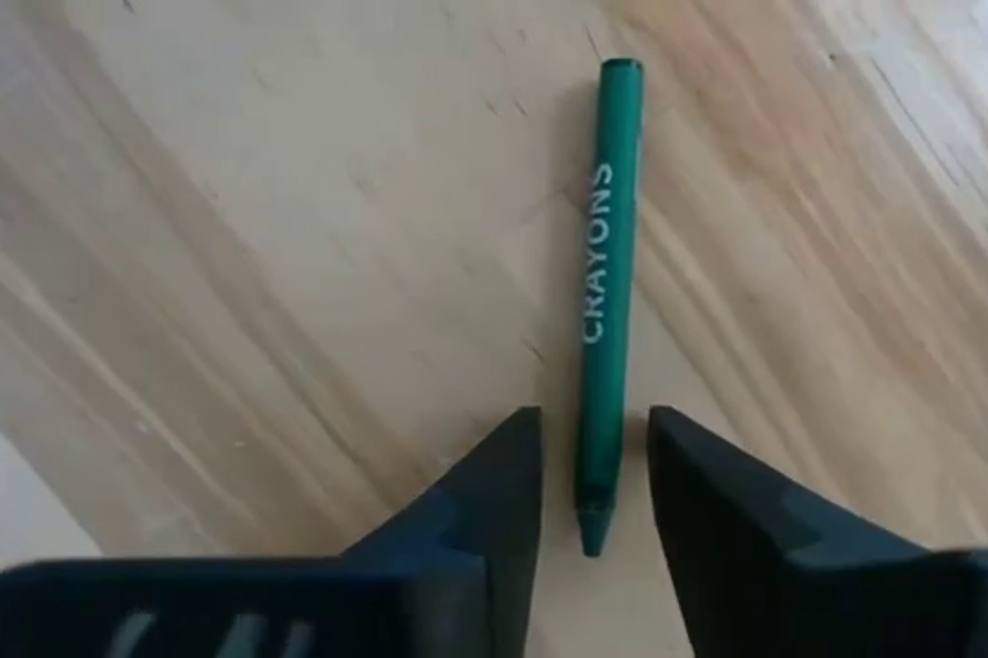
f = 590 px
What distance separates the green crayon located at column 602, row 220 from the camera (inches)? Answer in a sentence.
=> The z-distance from the camera to the green crayon located at column 602, row 220 is 3.8in.
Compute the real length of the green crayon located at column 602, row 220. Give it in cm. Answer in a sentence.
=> The longest visible dimension of the green crayon located at column 602, row 220 is 8.3cm.
